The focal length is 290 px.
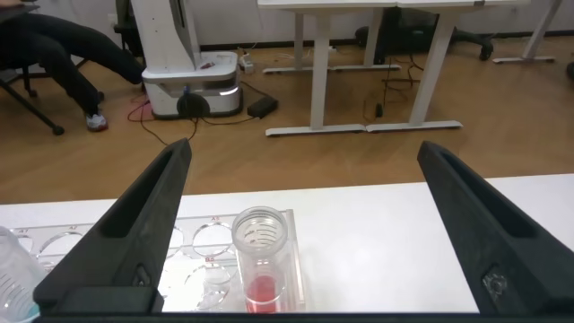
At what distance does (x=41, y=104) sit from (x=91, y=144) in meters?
0.807

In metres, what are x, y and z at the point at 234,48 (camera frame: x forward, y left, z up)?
(3.055, 0.503, 1.178)

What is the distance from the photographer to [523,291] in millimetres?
74

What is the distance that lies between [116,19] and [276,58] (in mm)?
1563

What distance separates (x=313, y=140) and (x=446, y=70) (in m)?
1.598

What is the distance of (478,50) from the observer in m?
2.827

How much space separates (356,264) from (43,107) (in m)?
2.555

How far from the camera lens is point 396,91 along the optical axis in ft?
7.050

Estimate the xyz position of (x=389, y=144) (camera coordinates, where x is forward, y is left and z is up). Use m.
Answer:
(1.632, -0.606, 0.093)

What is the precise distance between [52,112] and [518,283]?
8.321 ft

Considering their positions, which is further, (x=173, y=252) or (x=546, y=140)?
(x=546, y=140)

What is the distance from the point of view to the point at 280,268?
169 millimetres

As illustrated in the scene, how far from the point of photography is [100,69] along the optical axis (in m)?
2.594

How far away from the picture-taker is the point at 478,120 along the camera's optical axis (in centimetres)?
182.2

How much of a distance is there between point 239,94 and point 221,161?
0.563m

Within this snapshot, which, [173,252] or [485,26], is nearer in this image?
[173,252]

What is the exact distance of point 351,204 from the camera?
1.079 feet

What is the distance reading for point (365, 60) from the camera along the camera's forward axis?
2.456 meters

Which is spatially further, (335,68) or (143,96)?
(335,68)

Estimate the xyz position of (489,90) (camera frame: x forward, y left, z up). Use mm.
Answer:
(2153, -1554, 527)

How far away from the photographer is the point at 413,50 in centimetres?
281.5

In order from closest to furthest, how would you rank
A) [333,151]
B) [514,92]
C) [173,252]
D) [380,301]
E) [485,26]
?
[380,301]
[173,252]
[333,151]
[514,92]
[485,26]

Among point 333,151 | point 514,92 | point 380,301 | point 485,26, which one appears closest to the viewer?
point 380,301
